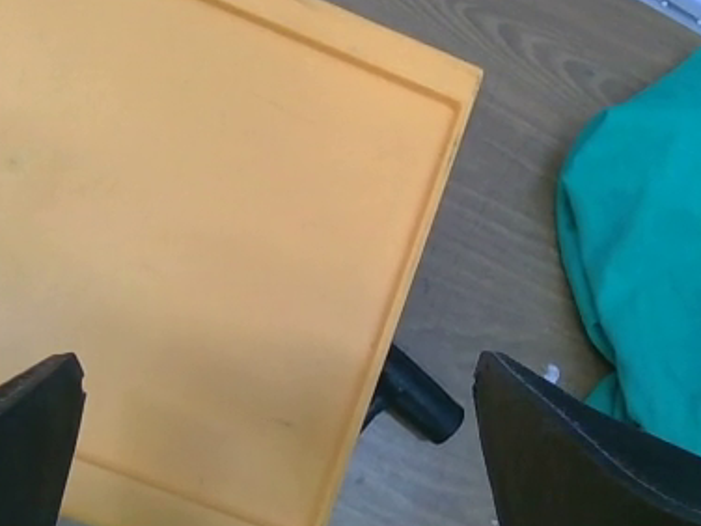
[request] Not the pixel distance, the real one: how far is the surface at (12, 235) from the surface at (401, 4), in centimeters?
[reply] Straight line: 27 centimeters.
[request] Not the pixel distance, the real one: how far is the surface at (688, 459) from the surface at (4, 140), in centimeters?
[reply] Straight line: 18 centimeters.
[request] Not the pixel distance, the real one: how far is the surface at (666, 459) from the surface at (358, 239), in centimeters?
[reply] Straight line: 13 centimeters.
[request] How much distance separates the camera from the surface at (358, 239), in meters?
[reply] 0.21 meters, roughly.
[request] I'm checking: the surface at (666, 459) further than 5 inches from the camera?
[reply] No
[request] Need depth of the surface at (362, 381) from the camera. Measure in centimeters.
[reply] 20 centimeters or so.
